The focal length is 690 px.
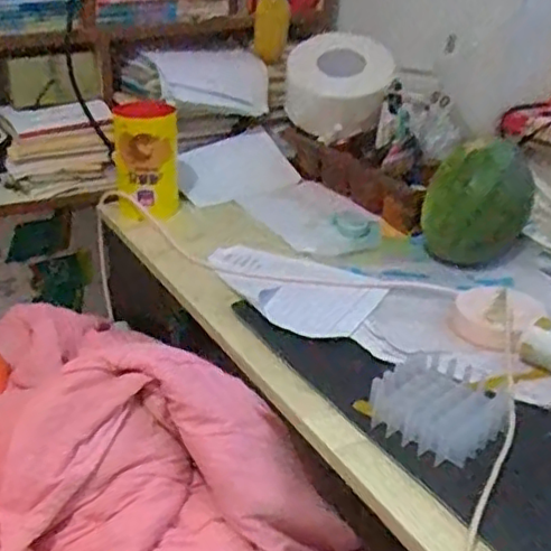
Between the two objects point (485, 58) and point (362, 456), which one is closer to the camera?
point (362, 456)

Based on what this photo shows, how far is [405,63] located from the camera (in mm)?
1327

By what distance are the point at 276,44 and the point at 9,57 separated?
51.6 centimetres

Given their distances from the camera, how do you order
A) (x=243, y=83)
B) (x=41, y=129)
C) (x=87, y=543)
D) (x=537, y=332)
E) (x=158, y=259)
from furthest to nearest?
1. (x=243, y=83)
2. (x=41, y=129)
3. (x=158, y=259)
4. (x=537, y=332)
5. (x=87, y=543)

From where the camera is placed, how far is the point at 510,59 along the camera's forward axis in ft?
4.17

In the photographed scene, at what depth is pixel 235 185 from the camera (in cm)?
142.0

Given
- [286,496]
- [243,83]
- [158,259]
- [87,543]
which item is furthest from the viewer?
[243,83]

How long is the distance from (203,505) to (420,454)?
0.685 feet

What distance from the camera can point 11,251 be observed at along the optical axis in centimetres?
137.4

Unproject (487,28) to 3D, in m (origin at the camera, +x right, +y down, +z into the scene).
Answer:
(0.359, -0.421, 1.294)

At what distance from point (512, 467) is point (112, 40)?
1.04 metres

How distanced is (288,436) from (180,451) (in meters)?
0.12

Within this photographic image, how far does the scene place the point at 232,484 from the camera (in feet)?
2.05

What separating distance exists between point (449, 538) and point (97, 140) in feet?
3.02

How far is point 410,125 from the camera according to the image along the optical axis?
49.32 inches

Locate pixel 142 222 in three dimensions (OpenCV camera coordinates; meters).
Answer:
(-0.227, -0.090, 1.171)

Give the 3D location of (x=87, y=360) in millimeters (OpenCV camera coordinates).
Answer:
(-181, 81, 647)

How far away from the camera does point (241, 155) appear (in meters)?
1.40

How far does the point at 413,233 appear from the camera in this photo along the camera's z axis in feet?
3.60

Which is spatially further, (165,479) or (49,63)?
(49,63)

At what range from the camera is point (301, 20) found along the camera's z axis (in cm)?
148.9

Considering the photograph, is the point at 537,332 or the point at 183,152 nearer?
the point at 537,332

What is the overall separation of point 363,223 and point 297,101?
1.071 feet
